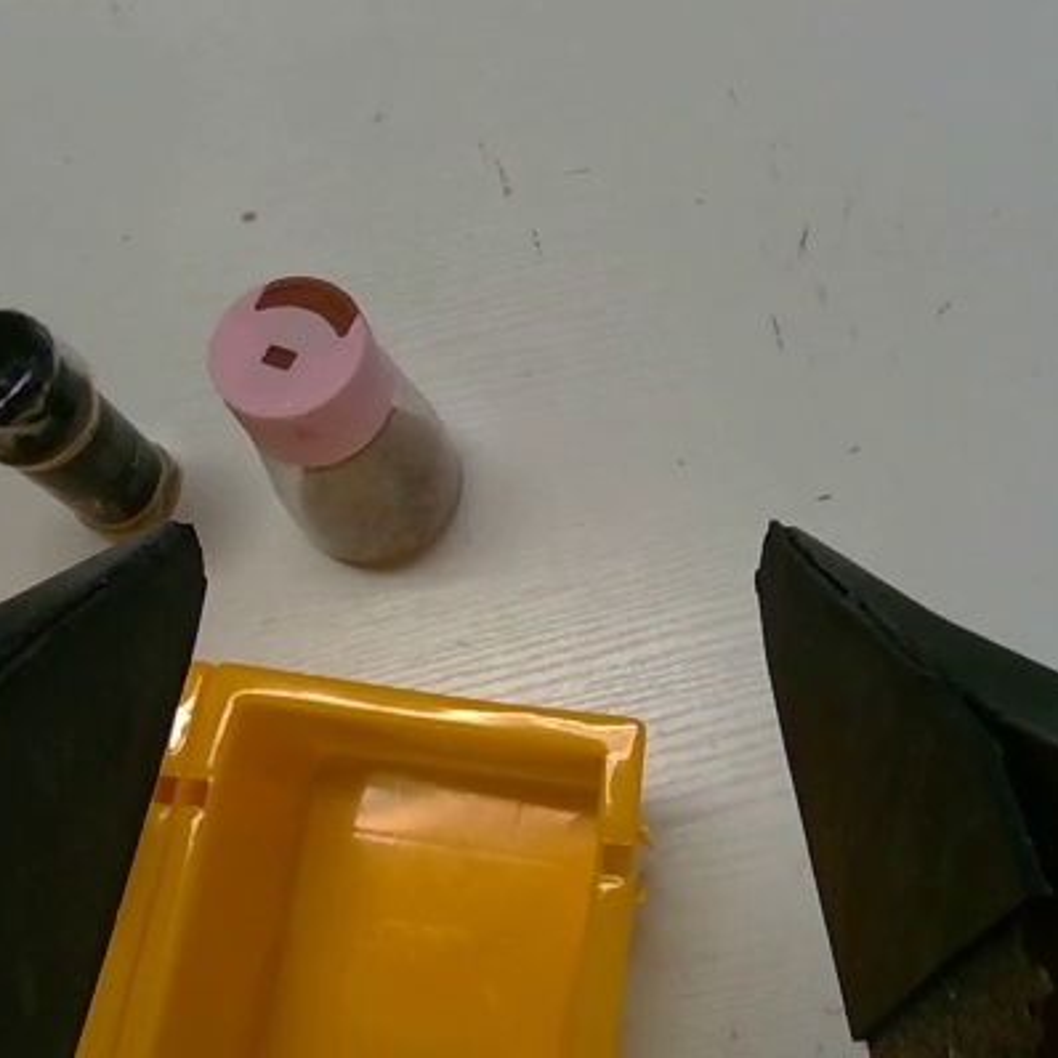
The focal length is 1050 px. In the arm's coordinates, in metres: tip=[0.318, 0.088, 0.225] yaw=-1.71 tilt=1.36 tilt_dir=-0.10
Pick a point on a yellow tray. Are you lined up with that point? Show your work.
Yellow tray: pixel (376, 873)
Going straight down, the gripper lands at: (571, 735)
Gap right in the image: about -0.071 m
Gap up in the image: about -0.027 m
Image right, in the arm's axes = (cos(yaw), sin(yaw)) = (cos(-1.71), sin(-1.71)) = (-0.139, -0.990)
Image up, in the arm's axes = (-sin(yaw), cos(yaw)) = (0.990, -0.139)
Move = gap right * image right + gap up * image up = -0.071 * (-0.139, -0.990) + (-0.027) * (0.990, -0.139) = (-0.017, 0.074) m
Target = tip + move = (0.318, 0.088) + (-0.017, 0.074) = (0.301, 0.162) m
Distance to move = sqrt((-0.017)^2 + 0.074^2) = 0.076 m
Lined up (within 0.02 m)? 0.076 >= 0.02, so no
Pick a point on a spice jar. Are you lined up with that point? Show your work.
Spice jar: pixel (357, 458)
Going straight down, the gripper lands at: (571, 735)
Gap right in the image: about -0.065 m
Gap up in the image: about 0.084 m
Image right, in the arm's axes = (cos(yaw), sin(yaw)) = (cos(-1.71), sin(-1.71)) = (-0.139, -0.990)
Image up, in the arm's axes = (-sin(yaw), cos(yaw)) = (0.990, -0.139)
Move = gap right * image right + gap up * image up = -0.065 * (-0.139, -0.990) + 0.084 * (0.990, -0.139) = (0.092, 0.053) m
Target = tip + move = (0.318, 0.088) + (0.092, 0.053) = (0.410, 0.141) m
Distance to move = sqrt(0.092^2 + 0.053^2) = 0.106 m
Lined up (within 0.02 m)? 0.106 >= 0.02, so no
